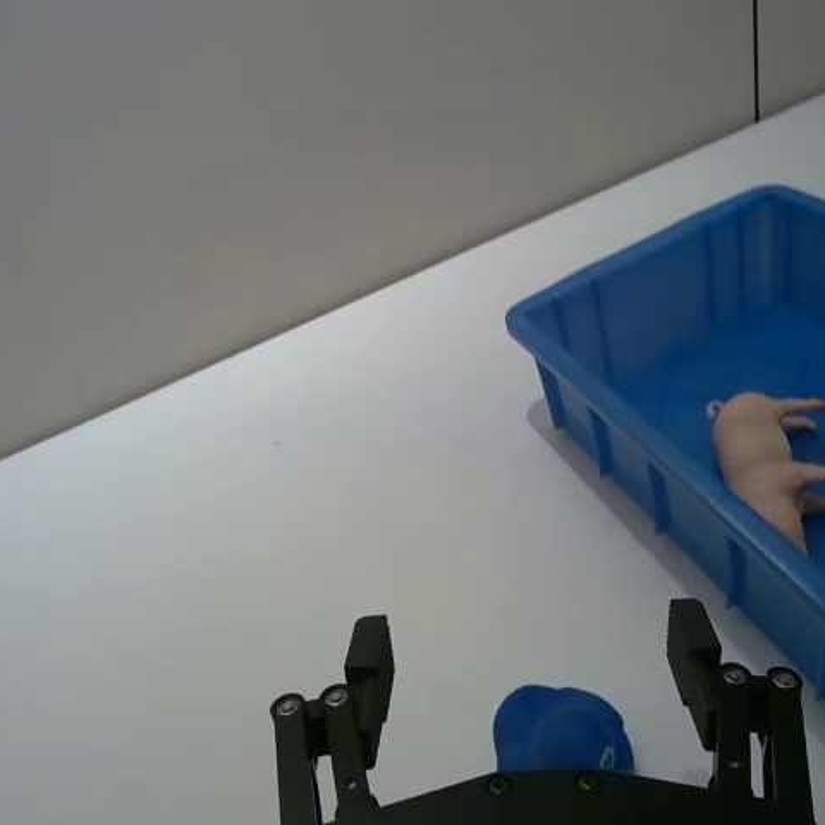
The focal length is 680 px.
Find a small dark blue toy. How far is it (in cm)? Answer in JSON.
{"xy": [562, 731], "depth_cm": 21.2}
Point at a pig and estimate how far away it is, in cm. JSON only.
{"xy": [763, 473], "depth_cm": 27.8}
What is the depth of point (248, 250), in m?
0.512
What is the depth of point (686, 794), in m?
0.122
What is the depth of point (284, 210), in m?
0.508
